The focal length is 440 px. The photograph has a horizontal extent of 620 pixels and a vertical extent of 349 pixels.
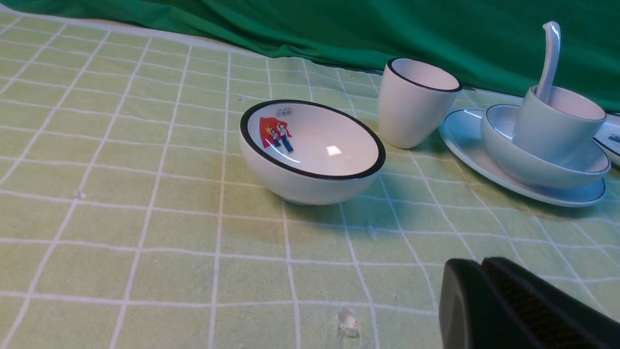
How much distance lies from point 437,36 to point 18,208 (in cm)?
56.1

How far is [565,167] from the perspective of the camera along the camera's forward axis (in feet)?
1.327

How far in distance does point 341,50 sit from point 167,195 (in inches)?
15.22

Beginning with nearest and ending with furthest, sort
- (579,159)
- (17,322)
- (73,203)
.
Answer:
(17,322)
(73,203)
(579,159)

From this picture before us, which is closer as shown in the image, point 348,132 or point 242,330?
point 242,330

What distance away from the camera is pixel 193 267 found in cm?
27.7

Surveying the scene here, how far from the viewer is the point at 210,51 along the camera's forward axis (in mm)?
562

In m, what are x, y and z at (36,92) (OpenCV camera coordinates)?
(-0.249, -0.079, 0.397)

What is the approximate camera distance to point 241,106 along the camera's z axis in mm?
463

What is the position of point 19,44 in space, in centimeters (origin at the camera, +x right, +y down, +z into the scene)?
(-31.0, -14.3, 46.5)

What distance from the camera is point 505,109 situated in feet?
1.609

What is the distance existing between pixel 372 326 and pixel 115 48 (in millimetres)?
432

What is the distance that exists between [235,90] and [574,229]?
14.63 inches

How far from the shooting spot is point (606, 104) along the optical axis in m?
0.720

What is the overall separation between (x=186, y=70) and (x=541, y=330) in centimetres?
48.2

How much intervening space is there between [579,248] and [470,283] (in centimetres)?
35.5

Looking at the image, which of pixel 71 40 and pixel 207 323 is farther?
pixel 71 40

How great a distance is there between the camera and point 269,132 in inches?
14.73

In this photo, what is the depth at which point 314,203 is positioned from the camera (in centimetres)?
31.5

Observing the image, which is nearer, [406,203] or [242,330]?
[242,330]

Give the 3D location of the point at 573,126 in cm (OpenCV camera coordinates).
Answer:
(24.1, -4.9, 40.5)

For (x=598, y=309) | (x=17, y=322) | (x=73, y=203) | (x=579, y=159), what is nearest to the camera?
(x=17, y=322)

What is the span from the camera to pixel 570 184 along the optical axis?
16.34 inches
